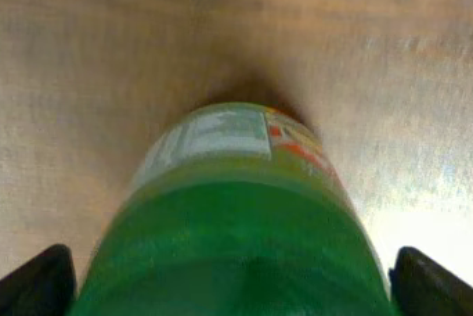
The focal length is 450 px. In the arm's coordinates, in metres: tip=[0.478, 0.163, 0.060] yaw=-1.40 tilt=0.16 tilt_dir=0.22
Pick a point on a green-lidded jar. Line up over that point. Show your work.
Green-lidded jar: at (235, 270)
Spot straight below the gripper: (231, 155)
Error right in the picture ≈ 0.002 m
Error up in the picture ≈ 0.015 m (as if seen from straight overhead; perspective puts the point's pixel below the landing spot)
Picture right, in the arm's axes = (cos(yaw), sin(yaw)) = (cos(-1.40), sin(-1.40)) = (0.170, -0.985)
Picture up, in the arm's axes = (-sin(yaw), cos(yaw)) = (0.985, 0.170)
Move = error right × picture right + error up × picture up = 0.002 × (0.170, -0.985) + 0.015 × (0.985, 0.170) = (0.015, 0.001) m
Goal = tip + move = (0.478, 0.163) + (0.015, 0.001) = (0.493, 0.164) m
Length of the move = √(0.015² + 0.001²) = 0.015 m
Lined up before moving (within 0.02 m)? 0.015 < 0.02, so yes
